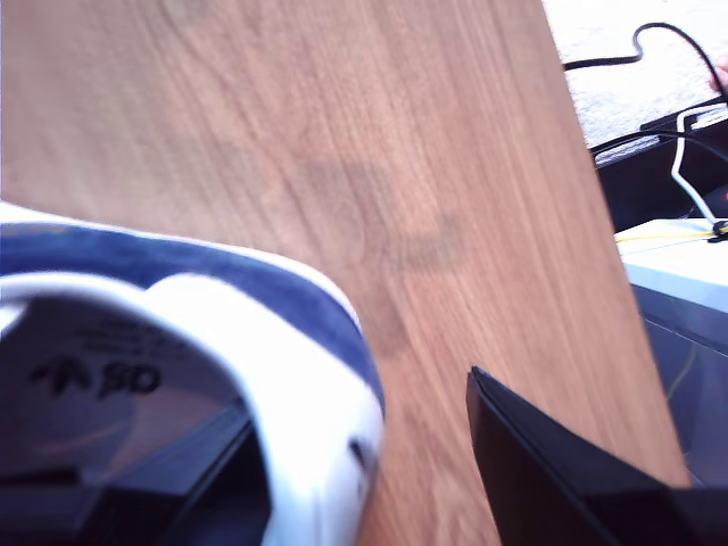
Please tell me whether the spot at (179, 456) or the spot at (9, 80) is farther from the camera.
the spot at (9, 80)
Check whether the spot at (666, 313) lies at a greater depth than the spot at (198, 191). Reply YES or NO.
YES
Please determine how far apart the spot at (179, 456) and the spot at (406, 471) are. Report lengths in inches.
about 4.9in
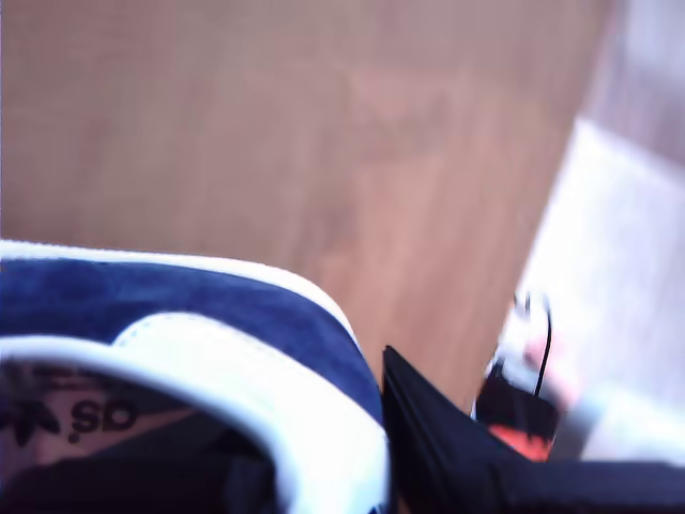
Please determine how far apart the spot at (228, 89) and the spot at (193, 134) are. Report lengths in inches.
about 0.8in
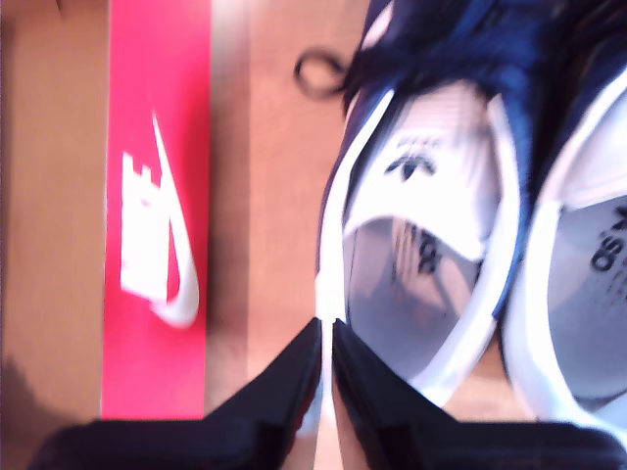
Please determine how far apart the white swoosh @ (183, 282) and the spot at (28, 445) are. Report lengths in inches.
about 8.4in
